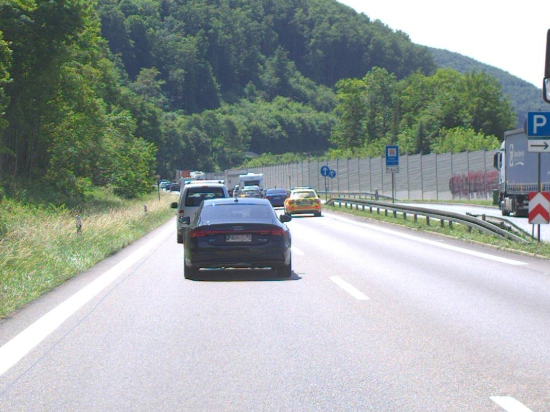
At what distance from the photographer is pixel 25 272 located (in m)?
24.7

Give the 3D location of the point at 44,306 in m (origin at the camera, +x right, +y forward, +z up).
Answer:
(-3.04, 23.14, -1.32)

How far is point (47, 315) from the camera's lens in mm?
21171

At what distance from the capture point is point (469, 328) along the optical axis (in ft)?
65.1

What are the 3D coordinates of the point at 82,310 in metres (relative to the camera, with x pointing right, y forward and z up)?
(-2.42, 22.18, -1.32)

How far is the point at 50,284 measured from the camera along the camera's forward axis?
26.1 m

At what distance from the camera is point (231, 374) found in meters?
14.7

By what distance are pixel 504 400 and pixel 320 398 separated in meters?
1.34

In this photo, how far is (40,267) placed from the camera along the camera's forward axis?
88.4 ft

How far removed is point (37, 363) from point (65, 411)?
3.42 meters

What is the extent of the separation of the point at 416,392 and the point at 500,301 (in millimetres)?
11131

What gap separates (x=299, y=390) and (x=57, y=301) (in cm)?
1127

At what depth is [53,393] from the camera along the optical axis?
13172mm

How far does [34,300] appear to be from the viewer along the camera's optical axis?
2309cm

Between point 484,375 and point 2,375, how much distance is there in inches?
157

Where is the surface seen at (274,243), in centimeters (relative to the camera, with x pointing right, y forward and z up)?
(-2, 2955, -62)

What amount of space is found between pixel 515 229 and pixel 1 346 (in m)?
30.3

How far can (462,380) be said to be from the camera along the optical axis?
46.9ft

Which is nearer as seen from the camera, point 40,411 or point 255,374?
point 40,411
